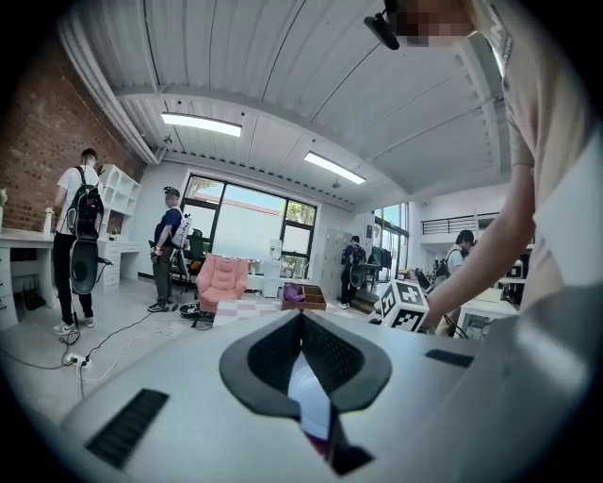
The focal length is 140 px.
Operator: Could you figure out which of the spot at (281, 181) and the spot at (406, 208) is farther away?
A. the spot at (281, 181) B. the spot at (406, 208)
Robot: B
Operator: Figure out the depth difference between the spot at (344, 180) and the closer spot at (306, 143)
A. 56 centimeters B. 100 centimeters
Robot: B
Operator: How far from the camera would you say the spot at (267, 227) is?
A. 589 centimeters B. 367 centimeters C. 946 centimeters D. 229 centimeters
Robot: B
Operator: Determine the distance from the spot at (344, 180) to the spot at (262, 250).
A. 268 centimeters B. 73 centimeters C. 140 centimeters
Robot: A
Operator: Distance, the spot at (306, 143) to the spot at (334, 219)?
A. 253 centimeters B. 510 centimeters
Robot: A
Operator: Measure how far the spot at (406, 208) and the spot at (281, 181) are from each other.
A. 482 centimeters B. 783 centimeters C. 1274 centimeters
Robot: A
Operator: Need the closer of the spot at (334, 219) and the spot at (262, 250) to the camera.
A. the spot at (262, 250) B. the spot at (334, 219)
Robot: A
